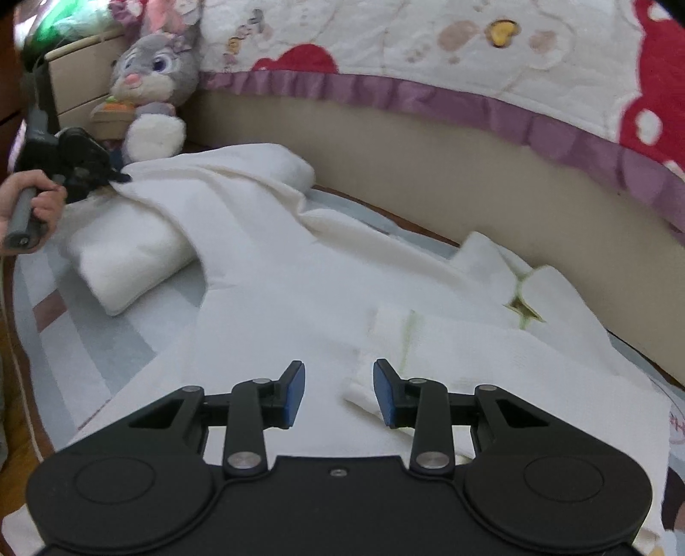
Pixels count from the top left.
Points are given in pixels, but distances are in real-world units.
distance from the spot at pixel (x=430, y=112) to the spot at pixel (x=564, y=119) is roughly 16 cm
The spot at pixel (x=564, y=119) has a depth from the camera of 24 cm.
Looking through the camera, the spot at pixel (x=430, y=112) is about 33 cm away.
The picture puts the spot at pixel (x=305, y=86) at a depth of 42 cm.
From the lens, the spot at pixel (x=155, y=315) is about 31 cm away.
Between the spot at pixel (x=500, y=170) and the spot at pixel (x=310, y=440), the one more in the foreground is the spot at pixel (x=310, y=440).
